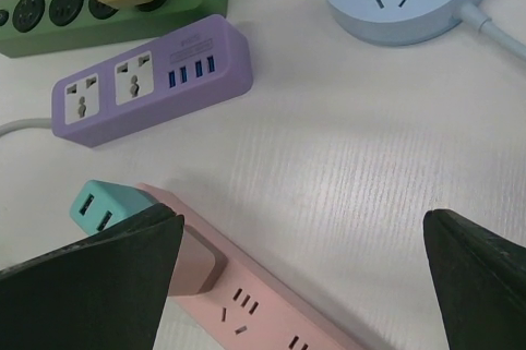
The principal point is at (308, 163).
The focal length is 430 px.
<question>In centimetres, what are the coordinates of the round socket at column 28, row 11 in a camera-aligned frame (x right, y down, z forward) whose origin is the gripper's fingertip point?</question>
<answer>(-23.8, -14.9, 21.5)</answer>
